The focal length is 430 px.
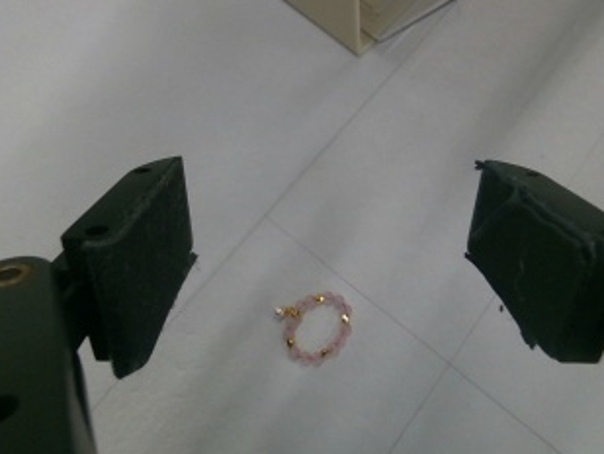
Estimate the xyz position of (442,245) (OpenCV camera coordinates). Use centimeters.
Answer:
(5.7, 0.8, 17.2)

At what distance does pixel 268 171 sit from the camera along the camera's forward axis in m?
0.18

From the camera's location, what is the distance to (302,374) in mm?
157

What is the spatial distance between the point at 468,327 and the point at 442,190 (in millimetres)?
57

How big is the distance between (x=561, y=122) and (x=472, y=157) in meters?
0.05

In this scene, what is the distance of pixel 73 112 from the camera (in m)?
0.18

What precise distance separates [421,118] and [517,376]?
4.42 inches

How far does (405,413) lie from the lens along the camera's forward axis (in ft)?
0.51

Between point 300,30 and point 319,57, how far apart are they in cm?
1.8

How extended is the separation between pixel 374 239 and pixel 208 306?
7.1 cm

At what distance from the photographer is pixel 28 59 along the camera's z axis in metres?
0.19

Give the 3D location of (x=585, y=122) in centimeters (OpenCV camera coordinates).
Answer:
(12.8, -4.7, 19.0)

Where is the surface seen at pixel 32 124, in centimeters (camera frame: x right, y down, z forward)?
(-11.7, -4.4, 18.3)

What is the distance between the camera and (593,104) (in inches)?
7.56

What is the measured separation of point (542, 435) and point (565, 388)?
20mm

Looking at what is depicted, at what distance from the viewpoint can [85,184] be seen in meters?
0.17

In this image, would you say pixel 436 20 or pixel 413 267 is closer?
pixel 413 267

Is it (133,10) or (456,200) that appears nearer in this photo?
(456,200)

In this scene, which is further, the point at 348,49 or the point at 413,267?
the point at 348,49

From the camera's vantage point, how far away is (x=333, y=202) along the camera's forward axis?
176 mm

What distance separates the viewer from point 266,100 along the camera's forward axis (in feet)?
0.62
